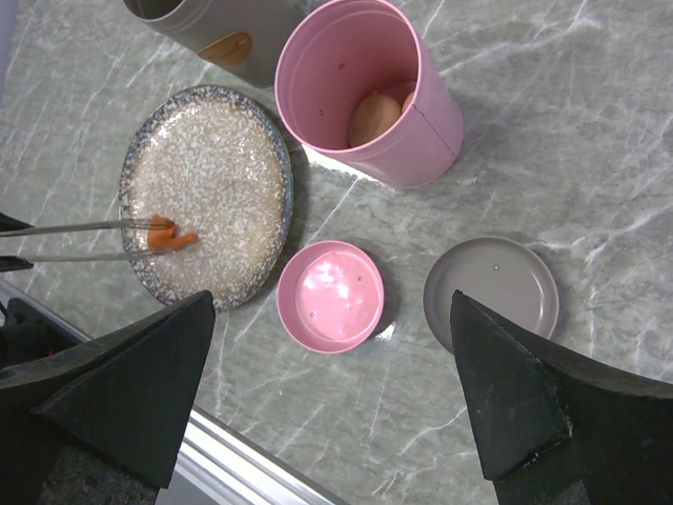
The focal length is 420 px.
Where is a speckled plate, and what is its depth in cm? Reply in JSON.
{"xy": [206, 163], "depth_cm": 50.6}
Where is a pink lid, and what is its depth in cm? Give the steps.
Pixel: (330, 286)
Edges: (330, 241), (330, 352)
Span in pixels = 352 − 241 = 111 px
Actual span ≈ 11.2 cm
Depth = focal length × actual span ÷ span in pixels = 420 × 11.2 ÷ 111 = 42.4 cm
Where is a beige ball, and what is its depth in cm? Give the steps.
Pixel: (376, 113)
Edges: (348, 141), (392, 97)
Span in pixels = √((392 − 348)² + (141 − 97)²) = 62 px
Actual span ≈ 5.6 cm
Depth = focal length × actual span ÷ span in pixels = 420 × 5.6 ÷ 62 = 37.9 cm
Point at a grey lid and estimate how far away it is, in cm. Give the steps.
Pixel: (496, 270)
Edges: (422, 301), (553, 281)
Span in pixels = √((553 − 422)² + (301 − 281)²) = 133 px
Actual span ≈ 11.1 cm
Depth = focal length × actual span ÷ span in pixels = 420 × 11.1 ÷ 133 = 35.1 cm
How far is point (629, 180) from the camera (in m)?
0.334
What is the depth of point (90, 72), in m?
0.612
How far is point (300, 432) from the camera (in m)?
0.461
